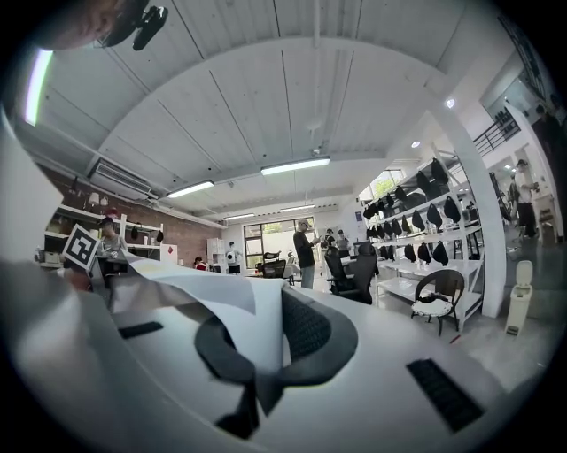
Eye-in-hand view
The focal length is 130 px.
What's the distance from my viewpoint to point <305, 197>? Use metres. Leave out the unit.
4.16
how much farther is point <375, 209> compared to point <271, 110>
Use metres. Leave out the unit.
0.84
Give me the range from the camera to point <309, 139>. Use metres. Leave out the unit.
1.98
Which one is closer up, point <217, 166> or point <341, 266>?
point <341, 266>
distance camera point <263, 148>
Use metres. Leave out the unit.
2.08
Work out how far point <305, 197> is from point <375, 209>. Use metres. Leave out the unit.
2.25
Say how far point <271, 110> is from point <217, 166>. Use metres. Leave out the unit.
1.53
